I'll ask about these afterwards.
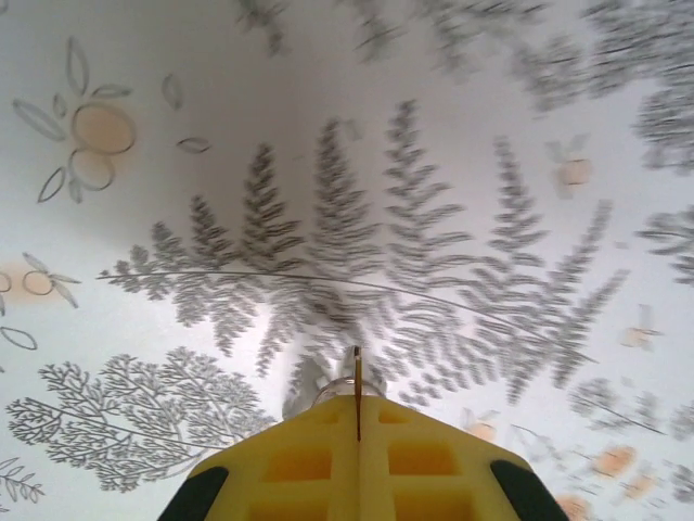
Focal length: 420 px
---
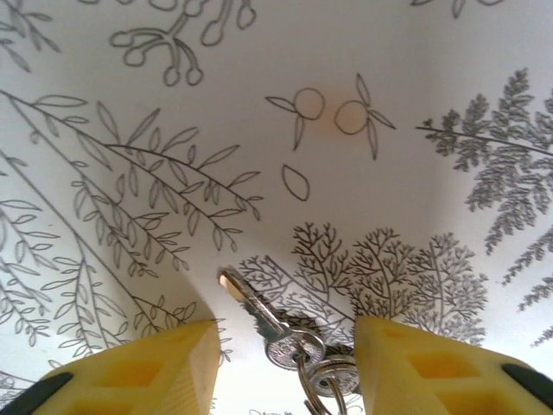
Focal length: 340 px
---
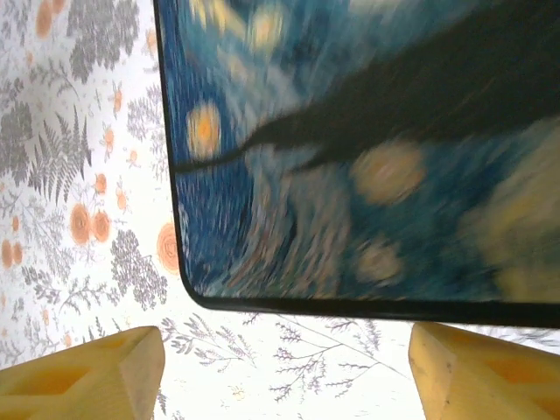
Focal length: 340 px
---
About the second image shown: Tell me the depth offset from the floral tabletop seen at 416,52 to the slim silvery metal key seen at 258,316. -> Depth difference is 2.7 cm.
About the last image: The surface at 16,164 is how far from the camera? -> Maybe 43.5 cm.
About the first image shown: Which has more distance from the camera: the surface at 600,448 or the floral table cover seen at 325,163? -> The surface at 600,448 is more distant.
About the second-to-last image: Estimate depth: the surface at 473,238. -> Looks like 8.3 cm.
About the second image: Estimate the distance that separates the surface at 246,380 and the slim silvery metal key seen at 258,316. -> Looks like 2.6 cm.
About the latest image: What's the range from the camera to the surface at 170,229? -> I'd say 25.9 cm.
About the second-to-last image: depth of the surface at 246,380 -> Estimated at 10.0 cm.
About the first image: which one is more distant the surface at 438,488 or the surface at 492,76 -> It's the surface at 492,76.
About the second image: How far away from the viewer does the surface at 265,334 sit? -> 9.2 cm, roughly.
